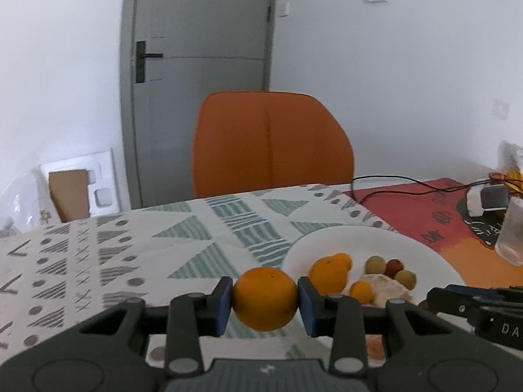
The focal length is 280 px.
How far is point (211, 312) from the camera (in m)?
0.10
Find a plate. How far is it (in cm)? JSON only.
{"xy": [360, 241], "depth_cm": 33.1}
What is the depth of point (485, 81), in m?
0.55
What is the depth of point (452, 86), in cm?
65.4
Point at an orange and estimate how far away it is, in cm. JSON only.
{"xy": [264, 295], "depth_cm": 13.0}
